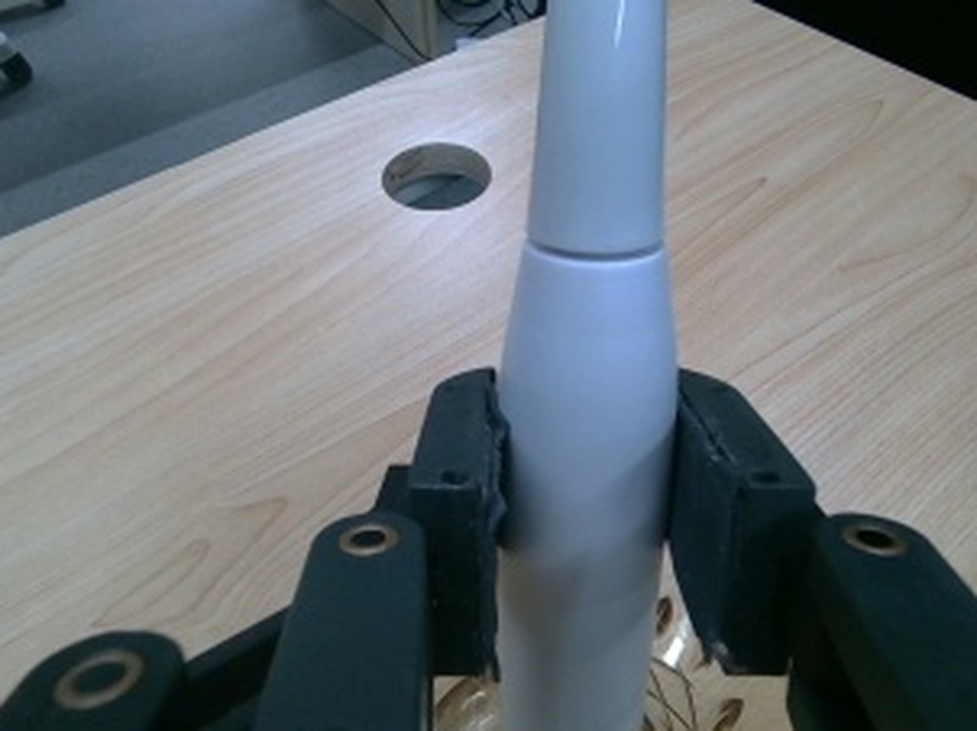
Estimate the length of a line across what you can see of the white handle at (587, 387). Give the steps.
Actual size ≈ 2.4 cm
Endpoints: (499, 386), (677, 389)
Apparent size = √((677 - 499)² + (389 - 386)²) = 178 px
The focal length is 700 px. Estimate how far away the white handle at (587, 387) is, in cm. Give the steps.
Depth = focal length × actual size / apparent size = 700 × 2.4 / 178 = 9.4 cm
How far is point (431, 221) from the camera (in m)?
0.298
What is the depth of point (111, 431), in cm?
23.6
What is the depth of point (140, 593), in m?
0.203
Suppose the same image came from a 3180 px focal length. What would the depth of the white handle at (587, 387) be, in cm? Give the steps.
Depth = focal length × actual size / apparent size = 3180 × 2.4 / 178 = 42.9 cm
